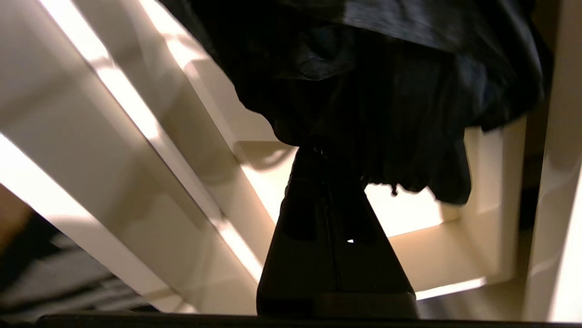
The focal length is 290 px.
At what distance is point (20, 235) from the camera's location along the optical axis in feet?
2.322

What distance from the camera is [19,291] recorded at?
2.717ft

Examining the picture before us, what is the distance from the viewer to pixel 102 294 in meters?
0.851

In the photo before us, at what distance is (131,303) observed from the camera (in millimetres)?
888

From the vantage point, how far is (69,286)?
830 millimetres

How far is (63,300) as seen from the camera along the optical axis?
34.13 inches

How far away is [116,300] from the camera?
87.5 centimetres

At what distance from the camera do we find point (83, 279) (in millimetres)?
813
